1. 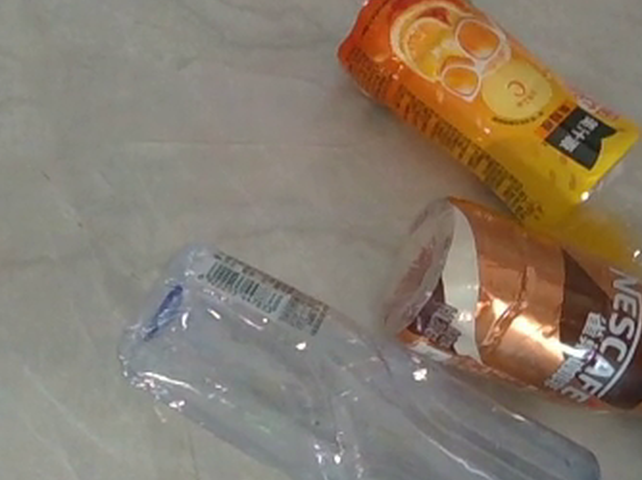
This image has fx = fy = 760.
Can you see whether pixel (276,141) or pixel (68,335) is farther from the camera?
pixel (276,141)
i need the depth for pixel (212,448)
0.276 meters
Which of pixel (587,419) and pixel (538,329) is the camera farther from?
pixel (587,419)
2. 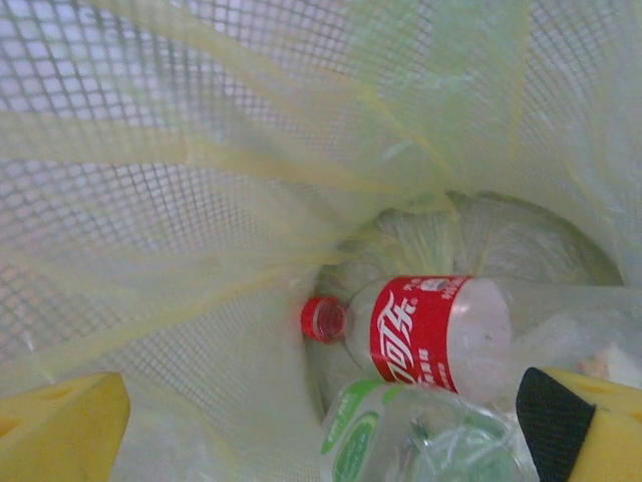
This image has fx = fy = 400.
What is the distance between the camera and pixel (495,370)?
0.160 meters
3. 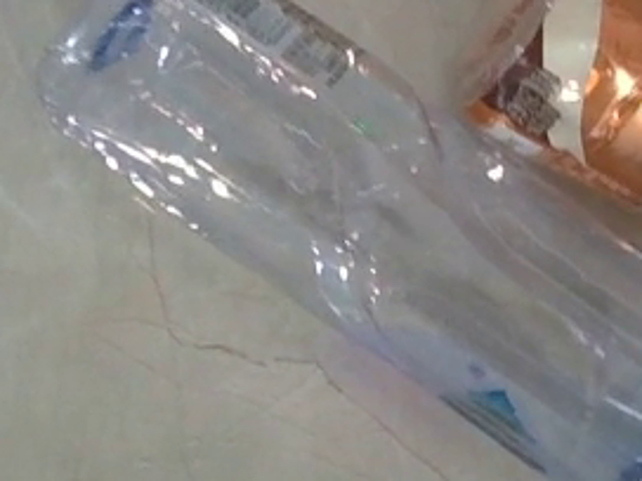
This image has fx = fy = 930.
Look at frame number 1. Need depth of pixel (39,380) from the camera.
0.274 meters
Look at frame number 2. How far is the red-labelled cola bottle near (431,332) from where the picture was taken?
0.176 meters
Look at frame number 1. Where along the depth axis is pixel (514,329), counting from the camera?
0.264 meters
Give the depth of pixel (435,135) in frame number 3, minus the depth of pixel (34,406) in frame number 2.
0.124 meters
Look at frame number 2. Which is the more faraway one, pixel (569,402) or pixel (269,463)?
pixel (269,463)
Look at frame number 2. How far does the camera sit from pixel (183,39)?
0.079 meters
